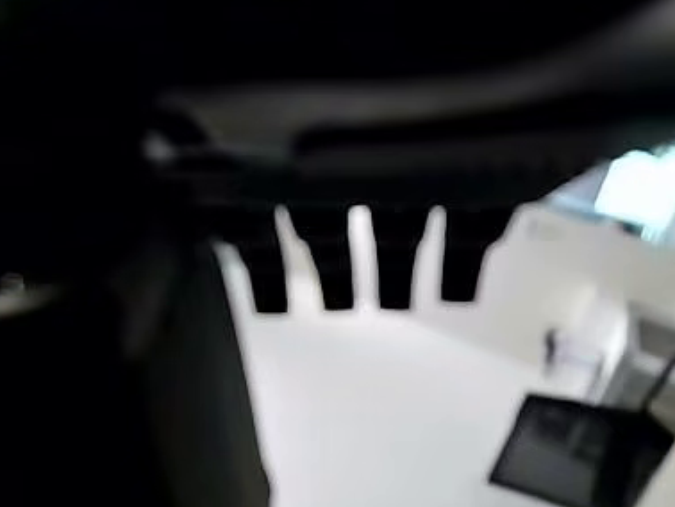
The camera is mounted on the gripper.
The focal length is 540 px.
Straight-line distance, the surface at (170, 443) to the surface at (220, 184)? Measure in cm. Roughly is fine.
3
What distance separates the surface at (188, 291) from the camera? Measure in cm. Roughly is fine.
7
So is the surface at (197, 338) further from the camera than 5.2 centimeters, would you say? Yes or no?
yes
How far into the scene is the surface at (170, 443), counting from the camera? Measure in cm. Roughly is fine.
6
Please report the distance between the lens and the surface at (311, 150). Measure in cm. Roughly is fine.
6
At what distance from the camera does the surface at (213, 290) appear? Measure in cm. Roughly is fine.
7
